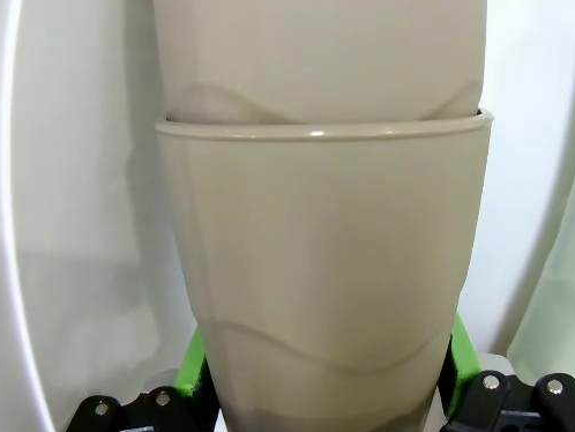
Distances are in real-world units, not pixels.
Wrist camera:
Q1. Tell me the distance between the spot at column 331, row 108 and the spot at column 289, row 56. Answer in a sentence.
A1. The direct distance between the spot at column 331, row 108 and the spot at column 289, row 56 works out to 1.1 cm.

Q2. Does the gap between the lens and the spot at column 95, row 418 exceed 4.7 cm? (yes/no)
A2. yes

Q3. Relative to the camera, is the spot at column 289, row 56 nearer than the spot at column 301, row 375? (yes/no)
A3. yes

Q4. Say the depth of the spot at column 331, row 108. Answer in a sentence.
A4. The estimated depth of the spot at column 331, row 108 from the camera is 6.4 cm.

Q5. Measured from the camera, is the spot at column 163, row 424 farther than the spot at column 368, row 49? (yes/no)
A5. yes

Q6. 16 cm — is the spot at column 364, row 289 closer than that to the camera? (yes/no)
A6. yes

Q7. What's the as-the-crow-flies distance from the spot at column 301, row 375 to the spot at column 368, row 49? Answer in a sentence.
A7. The distance separating the spot at column 301, row 375 and the spot at column 368, row 49 is roughly 6.7 cm.

